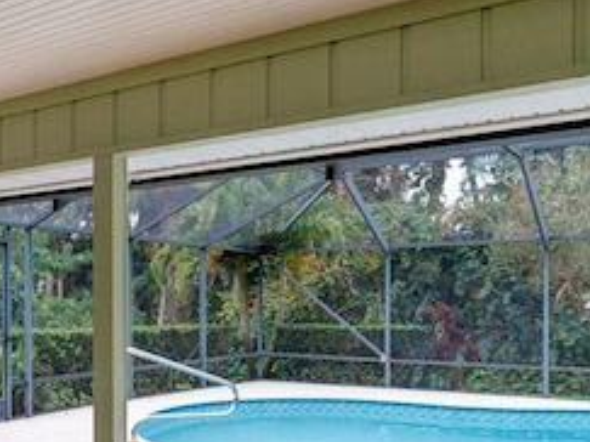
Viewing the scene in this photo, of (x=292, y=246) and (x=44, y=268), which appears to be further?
(x=292, y=246)

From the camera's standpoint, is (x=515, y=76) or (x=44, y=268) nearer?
(x=515, y=76)

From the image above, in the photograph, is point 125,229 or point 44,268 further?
point 44,268

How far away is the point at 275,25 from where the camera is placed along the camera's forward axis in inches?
152

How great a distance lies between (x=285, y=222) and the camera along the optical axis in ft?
39.2

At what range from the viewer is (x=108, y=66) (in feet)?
14.1

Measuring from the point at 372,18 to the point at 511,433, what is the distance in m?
7.79

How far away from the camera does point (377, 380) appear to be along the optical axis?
1217 cm

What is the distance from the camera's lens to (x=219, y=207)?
10.7m

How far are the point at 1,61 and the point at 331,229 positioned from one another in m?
8.66

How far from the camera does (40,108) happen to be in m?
4.67

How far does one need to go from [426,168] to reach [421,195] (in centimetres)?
53

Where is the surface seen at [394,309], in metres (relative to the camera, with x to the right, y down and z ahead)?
(1.50, 1.45, 12.31)

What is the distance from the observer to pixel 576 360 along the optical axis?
11783 millimetres

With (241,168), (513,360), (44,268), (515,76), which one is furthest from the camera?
(513,360)

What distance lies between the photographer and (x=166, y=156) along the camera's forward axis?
200 inches

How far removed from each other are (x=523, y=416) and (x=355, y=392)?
7.51 ft

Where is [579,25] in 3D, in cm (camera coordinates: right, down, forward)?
(106, -74, 334)

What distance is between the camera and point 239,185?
10298mm

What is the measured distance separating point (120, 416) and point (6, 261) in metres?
4.99

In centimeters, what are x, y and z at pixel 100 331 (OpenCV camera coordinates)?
(-118, 67, 434)

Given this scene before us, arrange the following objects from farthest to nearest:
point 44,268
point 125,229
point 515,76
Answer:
point 44,268 → point 125,229 → point 515,76

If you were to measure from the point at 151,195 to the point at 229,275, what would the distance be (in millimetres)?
3472
